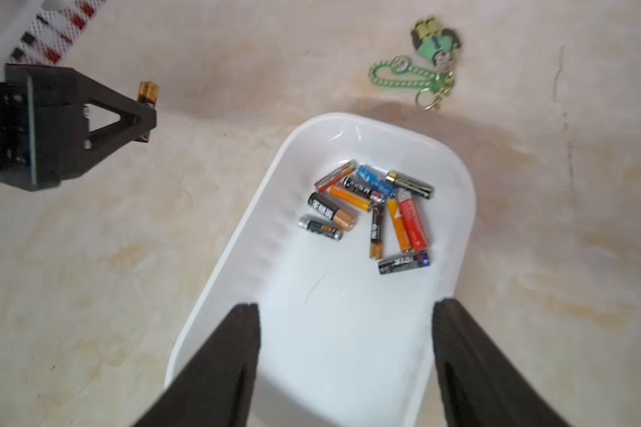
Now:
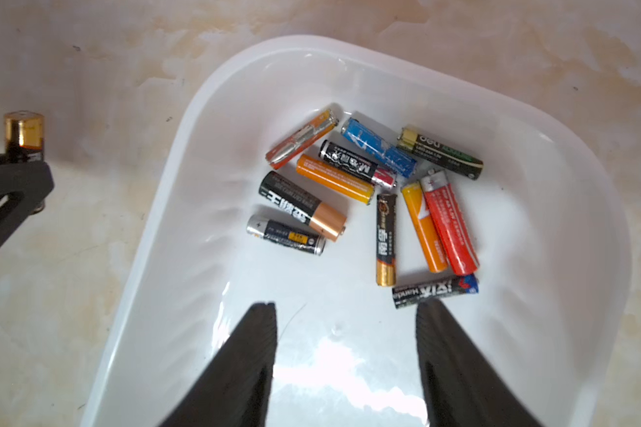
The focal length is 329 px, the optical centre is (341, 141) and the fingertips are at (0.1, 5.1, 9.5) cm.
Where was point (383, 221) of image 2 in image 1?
[375, 219]
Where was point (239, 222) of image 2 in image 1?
[294, 219]
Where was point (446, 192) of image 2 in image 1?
[410, 202]
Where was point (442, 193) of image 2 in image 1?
[408, 202]
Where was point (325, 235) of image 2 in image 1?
[342, 227]
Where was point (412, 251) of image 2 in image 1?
[392, 239]
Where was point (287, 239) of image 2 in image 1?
[320, 229]
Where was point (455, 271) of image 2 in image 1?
[414, 248]
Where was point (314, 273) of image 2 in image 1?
[334, 251]
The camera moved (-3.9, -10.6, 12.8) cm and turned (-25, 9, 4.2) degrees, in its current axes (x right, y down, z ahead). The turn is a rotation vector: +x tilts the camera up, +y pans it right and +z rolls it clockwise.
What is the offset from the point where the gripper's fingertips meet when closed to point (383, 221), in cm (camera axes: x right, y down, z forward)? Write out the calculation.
In image 1: (375, 219)
Lens distortion: small
With the camera's turn undone = (375, 219) rotated by (25, -9, -4.2) degrees = (323, 72)
Disparity in y = 72 - 221 = -149 px
Pixels from centre = 72 - 141 = -69 px
Depth = (focal length × move down - pixels from centre × move ahead) / disparity = (329 × (-10.6) - (-69) × 12.8) / (-149) = (-3487.4 - (-883.2)) / (-149) = -2604.2 / (-149) = 17.5 cm
Right of the camera ≈ 2.2 cm
Down from the camera ≈ 4.0 cm
From the fingertips = (right, down, depth) - fingertips = (2.2, 4.0, 17.5) - (0.1, 5.1, 9.5) = (2.1, -1.1, 8.0) cm
Between the fingers? no
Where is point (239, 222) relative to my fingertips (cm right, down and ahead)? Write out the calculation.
In image 1: (294, 219)
Lens distortion: small
With the camera's turn undone = (294, 219) rotated by (25, -9, -4.2) degrees = (240, 78)
Disparity in y = 78 - 222 = -144 px
Pixels from centre = 78 - 141 = -63 px
Depth = (focal length × move down - pixels from centre × move ahead) / disparity = (329 × (-10.6) - (-63) × 12.8) / (-144) = (-3487.4 - (-806.4)) / (-144) = -2681 / (-144) = 18.6 cm
Right of the camera ≈ -5.8 cm
Down from the camera ≈ 4.3 cm
From the fingertips = (right, down, depth) - fingertips = (-5.8, 4.3, 18.6) - (0.1, 5.1, 9.5) = (-5.9, -0.8, 9.1) cm
Between the fingers? no
